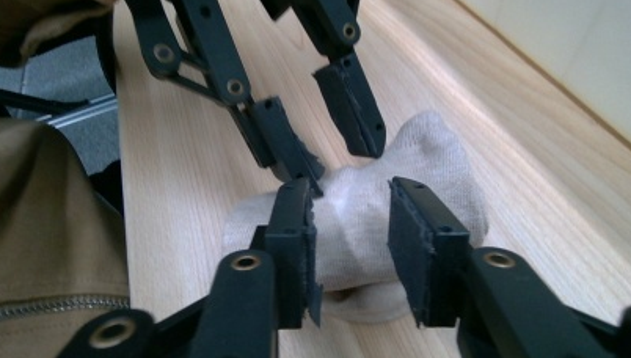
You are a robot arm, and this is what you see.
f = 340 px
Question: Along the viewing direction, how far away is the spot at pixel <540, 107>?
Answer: 0.177 m

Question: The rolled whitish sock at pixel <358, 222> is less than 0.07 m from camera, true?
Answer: no

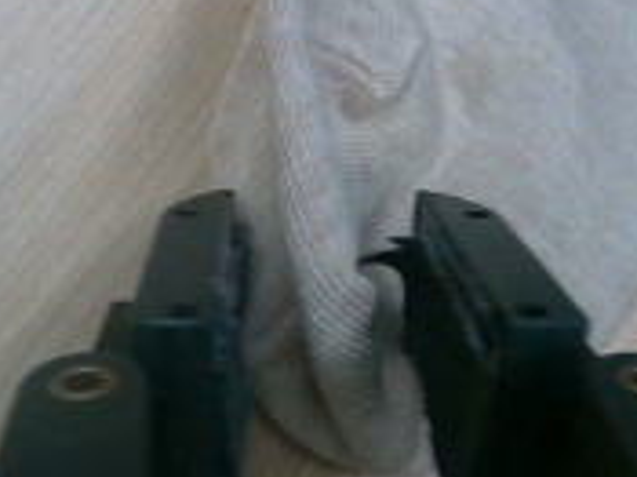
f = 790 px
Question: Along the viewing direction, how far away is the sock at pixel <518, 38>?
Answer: 0.118 m

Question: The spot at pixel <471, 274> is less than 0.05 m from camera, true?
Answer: no

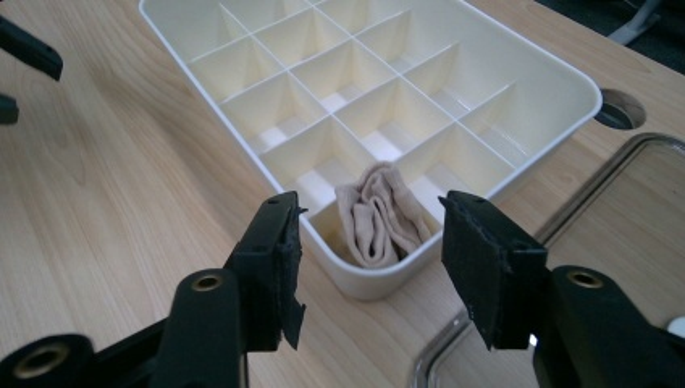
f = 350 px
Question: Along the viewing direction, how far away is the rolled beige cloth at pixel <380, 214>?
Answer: 0.203 m

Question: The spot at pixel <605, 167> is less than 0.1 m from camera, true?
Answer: no

